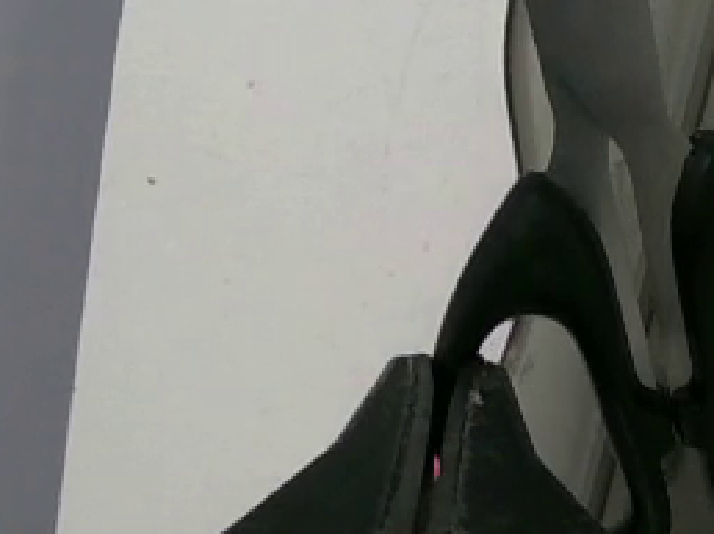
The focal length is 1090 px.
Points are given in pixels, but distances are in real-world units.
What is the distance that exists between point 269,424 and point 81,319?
0.09 metres

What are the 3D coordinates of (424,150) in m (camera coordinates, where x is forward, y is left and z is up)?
(0.253, -0.016, 0.027)

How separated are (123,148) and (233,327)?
6.3cm

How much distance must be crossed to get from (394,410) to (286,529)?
0.04 metres

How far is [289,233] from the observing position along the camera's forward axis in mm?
282

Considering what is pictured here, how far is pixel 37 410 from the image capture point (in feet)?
1.22

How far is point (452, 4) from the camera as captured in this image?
24.5cm

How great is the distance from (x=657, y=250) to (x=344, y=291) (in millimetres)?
139

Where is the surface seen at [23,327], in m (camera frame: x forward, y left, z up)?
(0.362, 0.105, -0.019)

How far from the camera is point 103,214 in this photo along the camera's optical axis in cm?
32.6

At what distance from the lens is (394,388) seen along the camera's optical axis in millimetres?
132

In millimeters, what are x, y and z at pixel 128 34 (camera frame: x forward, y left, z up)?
(313, 63, 65)

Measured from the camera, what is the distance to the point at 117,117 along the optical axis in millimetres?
318

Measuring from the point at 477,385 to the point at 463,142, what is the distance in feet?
0.41

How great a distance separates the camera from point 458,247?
25.0 cm

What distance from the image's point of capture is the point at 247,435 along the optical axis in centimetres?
29.9

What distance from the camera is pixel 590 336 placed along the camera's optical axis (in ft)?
0.47
